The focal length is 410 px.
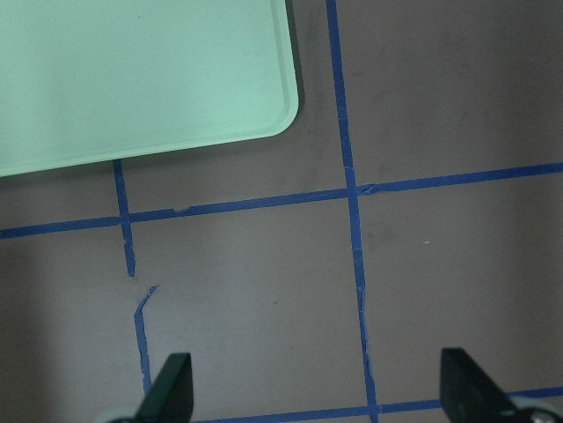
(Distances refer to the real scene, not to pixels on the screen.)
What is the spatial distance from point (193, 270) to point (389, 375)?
24.4cm

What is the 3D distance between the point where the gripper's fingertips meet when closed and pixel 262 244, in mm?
283

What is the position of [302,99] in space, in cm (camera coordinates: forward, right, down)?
(42.4, 2.0, -11.8)

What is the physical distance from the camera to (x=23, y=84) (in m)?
0.429

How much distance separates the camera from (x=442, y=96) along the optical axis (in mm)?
420

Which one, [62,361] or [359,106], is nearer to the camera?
[359,106]

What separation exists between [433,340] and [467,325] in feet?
0.132

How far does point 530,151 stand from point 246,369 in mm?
381

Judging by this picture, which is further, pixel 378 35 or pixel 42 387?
pixel 42 387

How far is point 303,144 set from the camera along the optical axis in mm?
429

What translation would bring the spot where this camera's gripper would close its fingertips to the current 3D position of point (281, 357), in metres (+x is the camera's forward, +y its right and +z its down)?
(0.291, -0.013, 0.101)

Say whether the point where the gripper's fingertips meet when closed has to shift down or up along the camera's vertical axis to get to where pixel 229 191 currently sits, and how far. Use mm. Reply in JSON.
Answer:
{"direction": "up", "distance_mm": 81}

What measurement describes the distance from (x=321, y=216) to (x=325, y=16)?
205mm

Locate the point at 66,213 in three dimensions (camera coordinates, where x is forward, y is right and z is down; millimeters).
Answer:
(443, -235, 1)

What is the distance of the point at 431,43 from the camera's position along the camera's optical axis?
415 mm

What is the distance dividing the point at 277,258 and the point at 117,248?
17.5 centimetres

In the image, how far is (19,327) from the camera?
45.7 cm

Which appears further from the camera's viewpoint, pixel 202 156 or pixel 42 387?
pixel 42 387

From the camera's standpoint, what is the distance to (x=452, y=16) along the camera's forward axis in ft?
1.352

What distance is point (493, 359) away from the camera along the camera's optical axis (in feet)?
1.458

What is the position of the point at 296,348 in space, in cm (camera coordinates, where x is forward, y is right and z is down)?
(45.0, 1.5, 14.9)

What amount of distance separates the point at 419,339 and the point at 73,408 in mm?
397

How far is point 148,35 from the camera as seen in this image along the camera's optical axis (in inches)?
16.55

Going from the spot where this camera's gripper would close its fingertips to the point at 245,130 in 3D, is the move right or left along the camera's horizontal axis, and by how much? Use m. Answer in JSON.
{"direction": "left", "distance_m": 0.051}

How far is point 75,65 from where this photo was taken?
425 millimetres
